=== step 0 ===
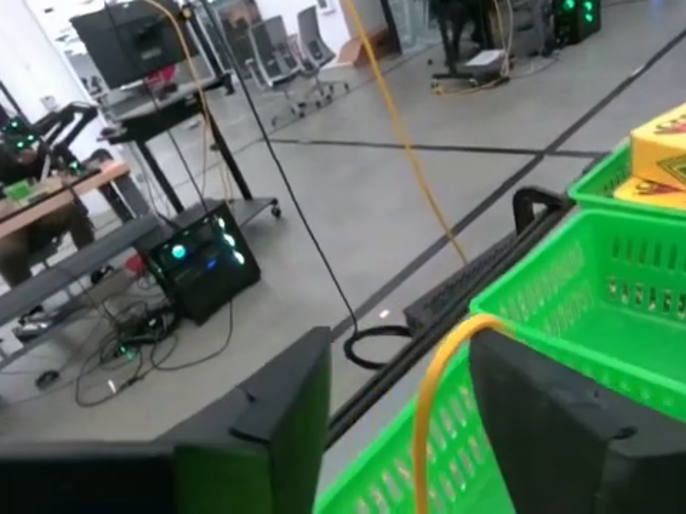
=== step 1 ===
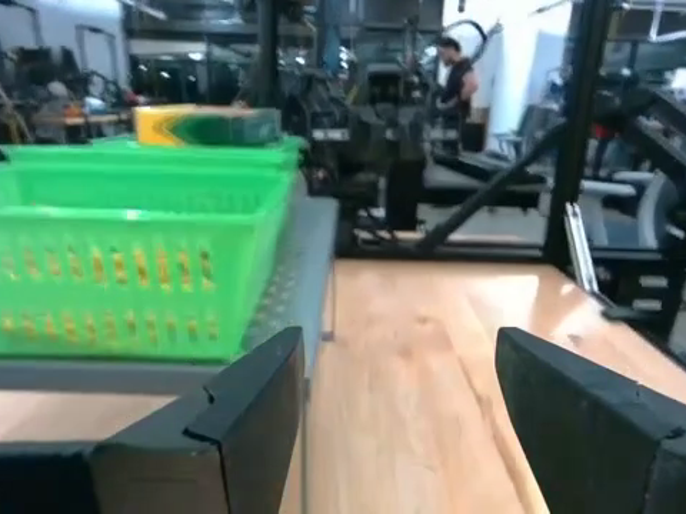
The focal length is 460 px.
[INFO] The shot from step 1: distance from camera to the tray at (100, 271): 0.5 feet
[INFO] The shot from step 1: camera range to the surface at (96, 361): 0.6 feet
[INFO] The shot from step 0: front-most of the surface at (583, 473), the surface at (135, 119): the surface at (583, 473)
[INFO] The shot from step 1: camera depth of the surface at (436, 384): 1.4 feet
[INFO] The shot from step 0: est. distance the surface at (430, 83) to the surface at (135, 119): 10.7 feet
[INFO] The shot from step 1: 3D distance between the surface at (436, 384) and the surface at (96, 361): 1.1 feet
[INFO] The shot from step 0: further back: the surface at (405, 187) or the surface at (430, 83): the surface at (430, 83)
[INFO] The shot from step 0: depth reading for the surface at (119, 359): 7.9 feet
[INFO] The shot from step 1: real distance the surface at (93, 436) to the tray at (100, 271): 0.9 feet
